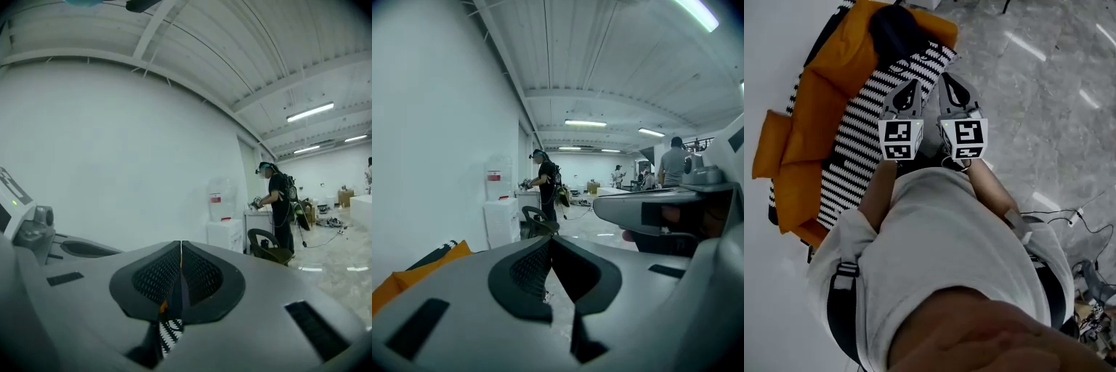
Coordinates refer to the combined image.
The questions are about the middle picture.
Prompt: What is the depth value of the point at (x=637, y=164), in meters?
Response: Depth: 4.462 meters.

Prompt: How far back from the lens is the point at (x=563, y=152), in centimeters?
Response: 439.5 centimeters, roughly.

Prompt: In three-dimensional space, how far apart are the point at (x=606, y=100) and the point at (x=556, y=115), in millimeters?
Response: roughly 1546 millimeters

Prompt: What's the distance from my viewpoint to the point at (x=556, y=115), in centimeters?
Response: 300.0 centimeters, roughly.

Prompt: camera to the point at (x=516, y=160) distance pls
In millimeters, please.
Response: The camera is 2188 millimeters from the point at (x=516, y=160).

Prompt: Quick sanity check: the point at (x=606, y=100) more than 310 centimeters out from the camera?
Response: no

